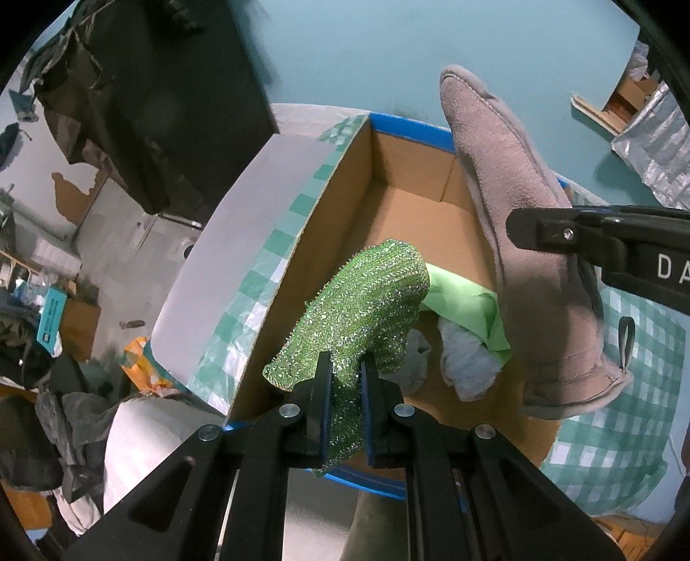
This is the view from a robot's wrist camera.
The spot at pixel (255, 271) and the spot at pixel (277, 68): which one is nearer to the camera?
Answer:
the spot at pixel (255, 271)
What depth would a depth sensor at the camera report for the spot at pixel (156, 308)?
Answer:
110.0 centimetres
Has the spot at pixel (349, 180) got more than 10 centimetres of space between it and the camera?
Answer:
yes
Which is nearer to us in this shot, the spot at pixel (214, 342) or the spot at pixel (127, 313)?
Answer:
the spot at pixel (214, 342)
If I'm looking through this camera, how far away is the spot at pixel (279, 172)?
Answer:
34.6 centimetres
How far is the spot at pixel (255, 271) away from the spot at pixel (349, 180)?
Answer:
15.1 centimetres
The spot at pixel (214, 342) to the spot at pixel (127, 313), how far?
Answer:
134.8 centimetres
